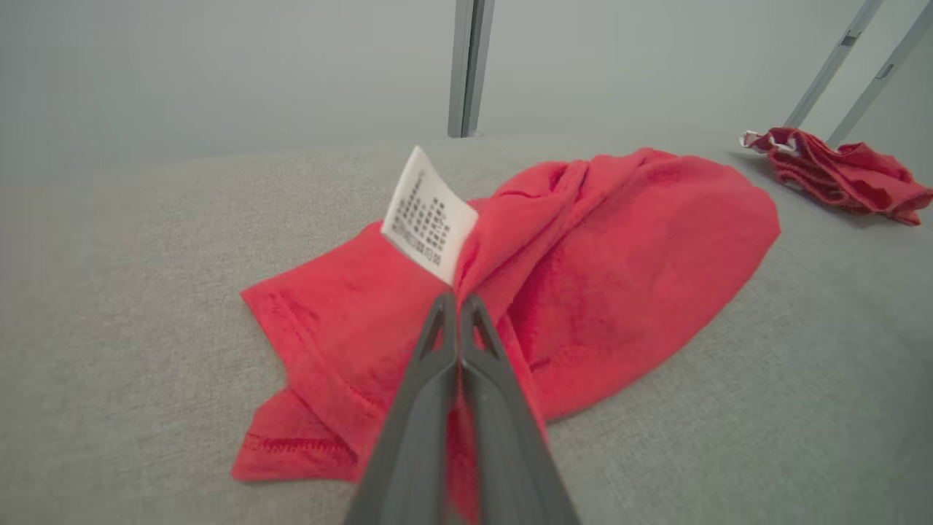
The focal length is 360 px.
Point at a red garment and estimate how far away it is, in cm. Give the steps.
Position in the image: (853, 177)
Edges: (826, 203), (845, 144)
Size in pixels = sqrt((845 - 826)^2 + (203 - 144)^2) = 62 px
Actual size ≈ 6.3 cm
Depth = focal length * actual size / size in pixels = 360 * 6.3 / 62 = 36.6 cm
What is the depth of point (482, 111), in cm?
70.8
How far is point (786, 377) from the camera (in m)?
0.209
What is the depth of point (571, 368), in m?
0.171
